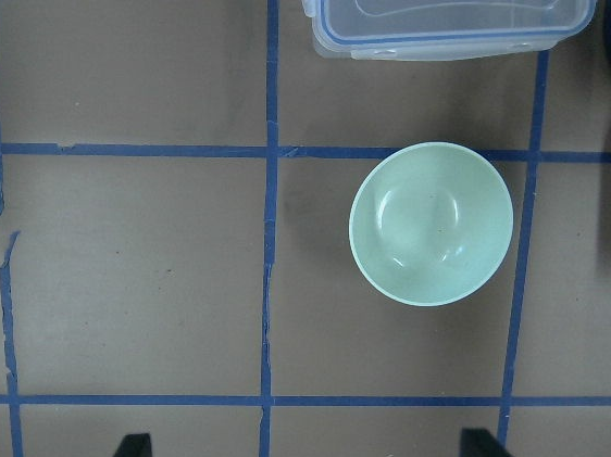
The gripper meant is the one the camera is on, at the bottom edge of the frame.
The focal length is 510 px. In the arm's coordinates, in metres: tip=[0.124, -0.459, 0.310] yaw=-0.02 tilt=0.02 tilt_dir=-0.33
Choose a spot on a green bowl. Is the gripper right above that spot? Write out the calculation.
Green bowl: pixel (431, 214)
Where the gripper would land: (272, 282)
Gap right in the picture ≈ 0.146 m
Gap up in the picture ≈ 0.061 m
Picture right, in the arm's axes = (cos(yaw), sin(yaw)) = (cos(-0.02), sin(-0.02)) = (1.000, -0.020)
Picture up, in the arm's axes = (-sin(yaw), cos(yaw)) = (0.020, 1.000)
Move = gap right × picture right + gap up × picture up = 0.146 × (1.000, -0.020) + 0.061 × (0.020, 1.000) = (0.147, 0.058) m
New position = tip + move = (0.124, -0.459) + (0.147, 0.058) = (0.271, -0.401) m
Distance to move = √(0.147² + 0.058²) = 0.158 m
Lined up (within 0.02 m)? 0.158 ≥ 0.02, so no
